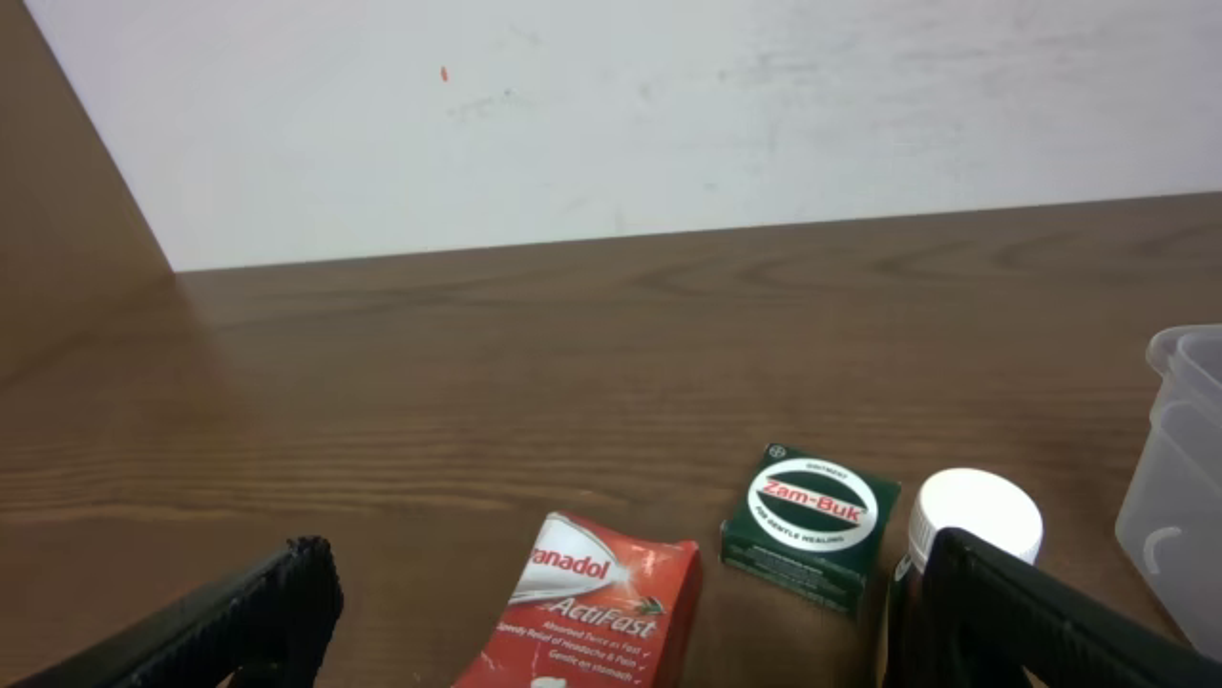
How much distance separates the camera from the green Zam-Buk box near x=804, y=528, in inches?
About 10.5in.
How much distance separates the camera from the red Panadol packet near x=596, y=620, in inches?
About 9.0in.
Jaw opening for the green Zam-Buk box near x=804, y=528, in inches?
2.3in, roughly.
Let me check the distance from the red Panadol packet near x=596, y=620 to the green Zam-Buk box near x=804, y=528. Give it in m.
Approximately 0.099m.
